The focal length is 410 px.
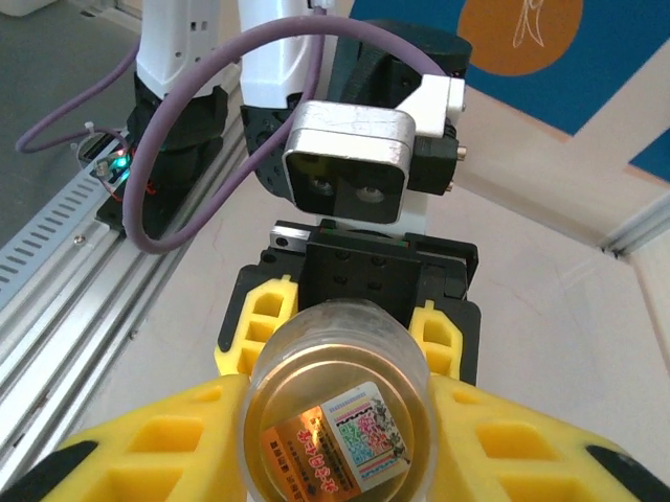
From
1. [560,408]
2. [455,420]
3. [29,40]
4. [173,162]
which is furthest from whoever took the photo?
[29,40]

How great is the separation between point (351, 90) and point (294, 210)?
0.349m

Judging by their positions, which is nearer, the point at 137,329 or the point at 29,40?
the point at 137,329

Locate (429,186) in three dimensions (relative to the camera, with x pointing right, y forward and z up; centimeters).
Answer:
(3.5, 14.9, 2.3)

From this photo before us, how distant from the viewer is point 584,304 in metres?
0.642

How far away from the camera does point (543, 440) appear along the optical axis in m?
0.064

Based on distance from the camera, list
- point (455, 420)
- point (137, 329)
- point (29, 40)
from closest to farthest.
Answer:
point (455, 420) < point (137, 329) < point (29, 40)

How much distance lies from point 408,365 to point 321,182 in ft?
0.256

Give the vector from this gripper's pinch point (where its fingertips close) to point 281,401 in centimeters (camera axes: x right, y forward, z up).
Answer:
(-1.1, -1.4, 0.4)

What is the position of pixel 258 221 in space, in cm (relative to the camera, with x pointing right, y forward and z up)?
(-9.4, 51.9, 3.8)

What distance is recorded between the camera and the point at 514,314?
577mm

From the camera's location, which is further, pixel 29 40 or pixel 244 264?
pixel 29 40

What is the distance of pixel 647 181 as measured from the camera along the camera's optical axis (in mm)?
708

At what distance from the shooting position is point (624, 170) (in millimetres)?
703

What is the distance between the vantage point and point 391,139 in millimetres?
129

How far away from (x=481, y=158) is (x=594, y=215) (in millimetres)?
256

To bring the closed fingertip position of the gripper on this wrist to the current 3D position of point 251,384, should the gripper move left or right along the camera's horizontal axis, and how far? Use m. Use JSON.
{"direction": "left", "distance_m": 0.017}

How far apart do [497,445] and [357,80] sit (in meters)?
0.178

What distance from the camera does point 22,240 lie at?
15.96 inches

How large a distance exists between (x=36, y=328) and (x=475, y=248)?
0.383 metres

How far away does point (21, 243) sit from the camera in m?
0.403

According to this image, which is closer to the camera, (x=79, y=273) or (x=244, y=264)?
(x=79, y=273)

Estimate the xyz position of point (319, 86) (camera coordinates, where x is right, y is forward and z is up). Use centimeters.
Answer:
(-0.8, 26.0, 10.5)

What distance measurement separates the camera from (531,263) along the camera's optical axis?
0.657m

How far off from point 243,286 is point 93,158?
0.424m

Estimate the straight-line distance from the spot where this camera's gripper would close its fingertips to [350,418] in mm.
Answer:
18

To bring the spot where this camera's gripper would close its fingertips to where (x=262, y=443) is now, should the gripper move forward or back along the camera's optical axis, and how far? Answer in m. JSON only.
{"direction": "back", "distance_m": 0.028}
